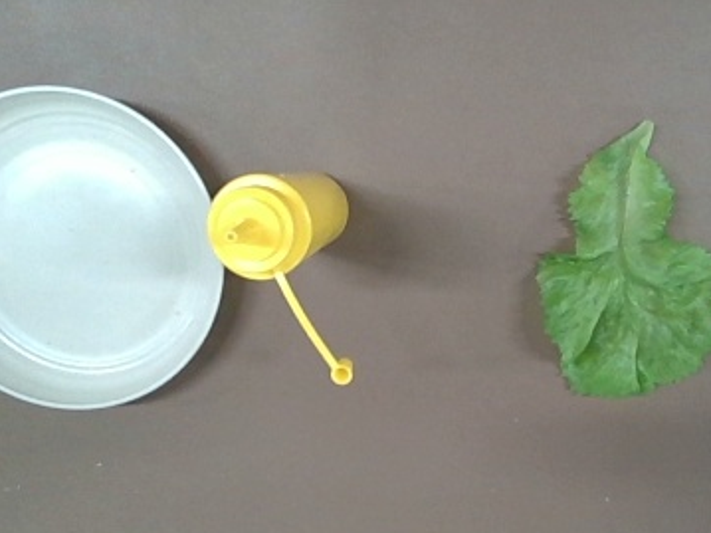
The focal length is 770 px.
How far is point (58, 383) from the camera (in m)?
0.487
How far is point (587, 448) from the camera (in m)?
0.508
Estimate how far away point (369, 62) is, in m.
0.463
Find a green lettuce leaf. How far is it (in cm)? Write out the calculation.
Location: (632, 306)
Endpoints: (579, 189), (671, 382)
Size in the image = sqrt((671 - 579)^2 + (382 - 189)^2) = 214 px
Actual size ≈ 13.8 cm
Distance from the camera = focal length * actual size / size in the image = 770 * 13.8 / 214 = 49.7 cm
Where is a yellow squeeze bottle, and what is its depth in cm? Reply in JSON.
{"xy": [268, 218], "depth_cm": 33.2}
